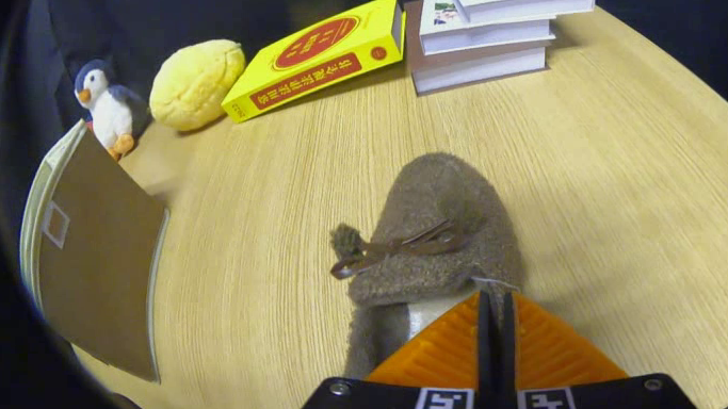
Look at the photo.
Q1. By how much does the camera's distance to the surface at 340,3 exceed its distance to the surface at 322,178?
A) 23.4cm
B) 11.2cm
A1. A

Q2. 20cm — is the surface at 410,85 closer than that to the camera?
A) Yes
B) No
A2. B

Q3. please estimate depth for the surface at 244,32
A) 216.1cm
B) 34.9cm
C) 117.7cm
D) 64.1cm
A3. D

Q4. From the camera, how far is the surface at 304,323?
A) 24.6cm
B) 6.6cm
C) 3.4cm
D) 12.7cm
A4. A

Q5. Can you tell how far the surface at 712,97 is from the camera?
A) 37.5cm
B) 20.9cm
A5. B

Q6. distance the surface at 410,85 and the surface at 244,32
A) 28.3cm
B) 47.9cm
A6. B

